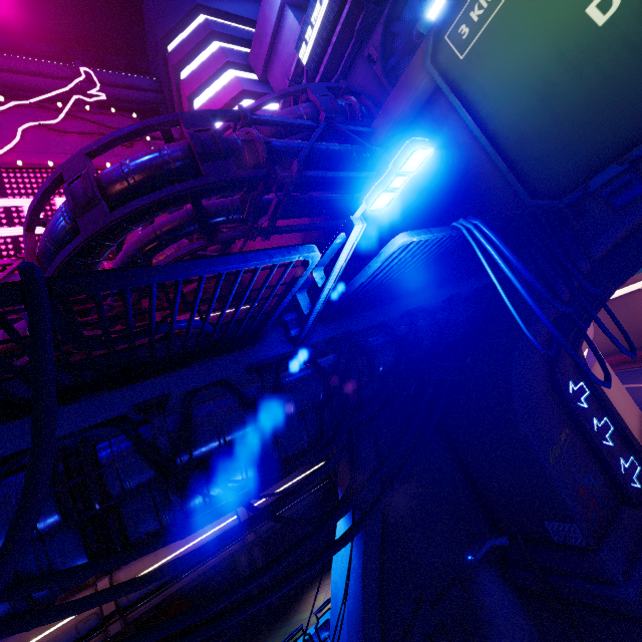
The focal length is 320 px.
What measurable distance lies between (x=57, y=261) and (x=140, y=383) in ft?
18.0

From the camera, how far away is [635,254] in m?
8.56

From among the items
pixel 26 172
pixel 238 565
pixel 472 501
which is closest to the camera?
pixel 472 501

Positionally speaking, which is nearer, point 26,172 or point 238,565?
point 238,565

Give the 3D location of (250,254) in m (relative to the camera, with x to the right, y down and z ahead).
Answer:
(-0.57, -0.54, 2.58)

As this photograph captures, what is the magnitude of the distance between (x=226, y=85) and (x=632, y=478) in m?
26.1

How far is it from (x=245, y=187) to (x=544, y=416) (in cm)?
1132

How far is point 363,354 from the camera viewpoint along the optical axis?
22.5ft

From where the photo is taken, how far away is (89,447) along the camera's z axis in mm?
4312

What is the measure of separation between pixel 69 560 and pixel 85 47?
39.4 m

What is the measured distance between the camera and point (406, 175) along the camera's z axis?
2.77 metres

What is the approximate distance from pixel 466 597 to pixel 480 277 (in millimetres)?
9602

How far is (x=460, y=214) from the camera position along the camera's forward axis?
31.0 ft

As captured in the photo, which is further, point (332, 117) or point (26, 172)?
point (26, 172)

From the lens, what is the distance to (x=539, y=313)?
13.3 feet

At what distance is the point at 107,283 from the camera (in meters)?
2.01

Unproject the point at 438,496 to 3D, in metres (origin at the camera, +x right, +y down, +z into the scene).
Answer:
(3.95, 5.87, 10.77)

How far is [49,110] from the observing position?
17.4 m

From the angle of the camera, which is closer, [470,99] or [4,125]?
[470,99]

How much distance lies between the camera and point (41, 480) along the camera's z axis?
150 centimetres

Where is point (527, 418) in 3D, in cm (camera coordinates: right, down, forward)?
(631, 299, 982)

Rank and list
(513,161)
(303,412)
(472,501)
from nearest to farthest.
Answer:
1. (303,412)
2. (513,161)
3. (472,501)

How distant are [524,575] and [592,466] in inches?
157
